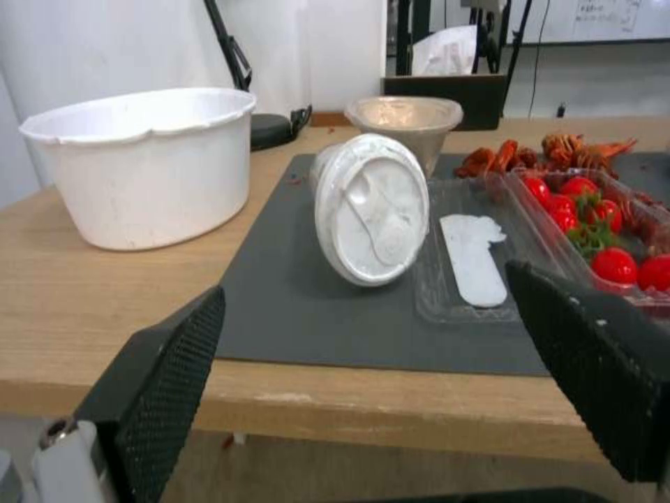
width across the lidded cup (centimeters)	8.5
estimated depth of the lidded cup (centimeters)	24.2
